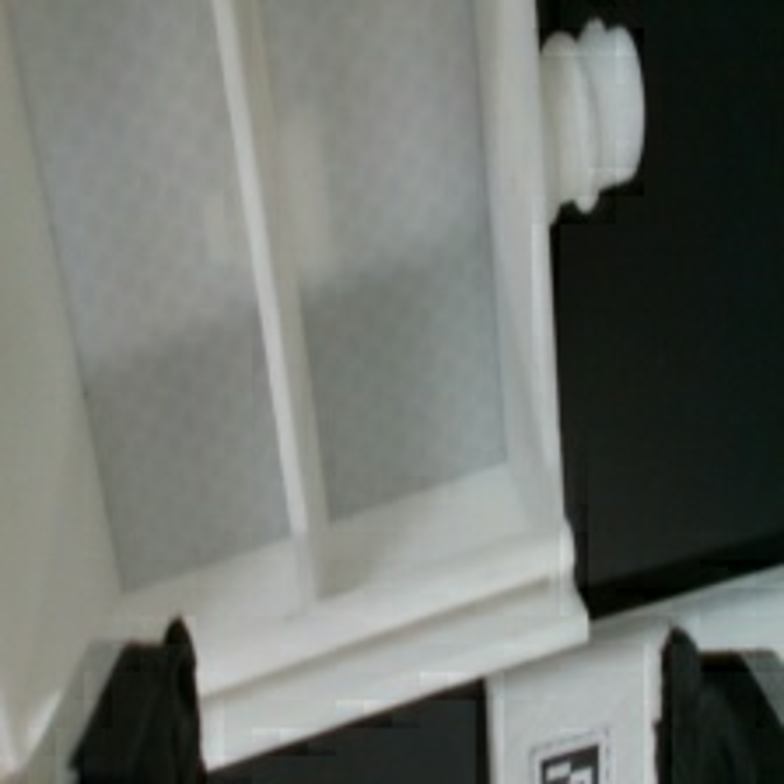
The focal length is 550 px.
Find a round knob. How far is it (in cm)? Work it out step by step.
Location: (596, 106)
Endpoints: (542, 122), (640, 116)
Span in the image = sqrt((640 - 542)**2 + (122 - 116)**2) = 98 px
Actual span ~ 2.2 cm
Depth = focal length * actual span / span in the image = 550 * 2.2 / 98 = 12.3 cm
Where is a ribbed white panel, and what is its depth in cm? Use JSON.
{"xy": [334, 351], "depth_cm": 16.6}
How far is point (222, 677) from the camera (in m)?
0.127
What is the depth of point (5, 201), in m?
0.137
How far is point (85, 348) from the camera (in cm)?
16.1
